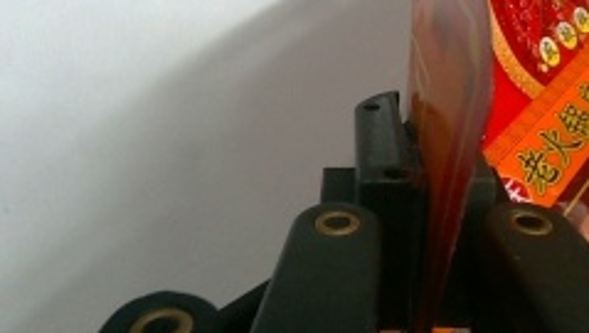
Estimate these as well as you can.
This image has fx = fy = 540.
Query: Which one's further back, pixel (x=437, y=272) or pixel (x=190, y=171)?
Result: pixel (x=190, y=171)
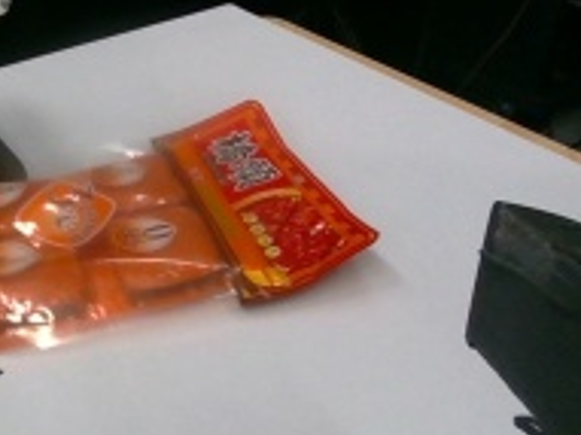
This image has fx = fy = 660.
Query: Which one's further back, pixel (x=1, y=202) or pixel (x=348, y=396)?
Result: pixel (x=1, y=202)
